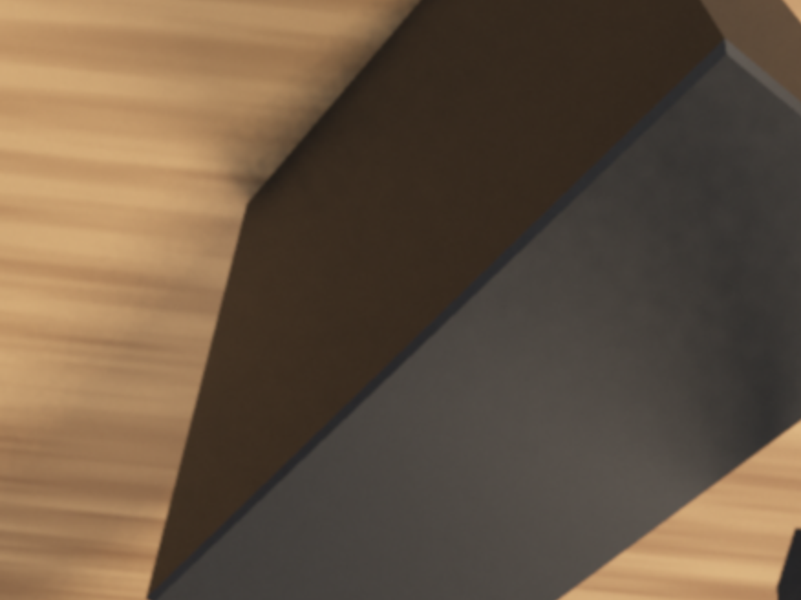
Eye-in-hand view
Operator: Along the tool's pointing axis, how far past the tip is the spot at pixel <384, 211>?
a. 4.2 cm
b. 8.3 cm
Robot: a.
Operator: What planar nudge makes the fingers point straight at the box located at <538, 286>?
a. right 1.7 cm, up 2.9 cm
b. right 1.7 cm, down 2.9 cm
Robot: a.
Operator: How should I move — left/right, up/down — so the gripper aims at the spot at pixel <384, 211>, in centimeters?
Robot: right 0.1 cm, up 1.7 cm
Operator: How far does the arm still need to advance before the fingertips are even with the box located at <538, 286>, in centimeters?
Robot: 0.8 cm
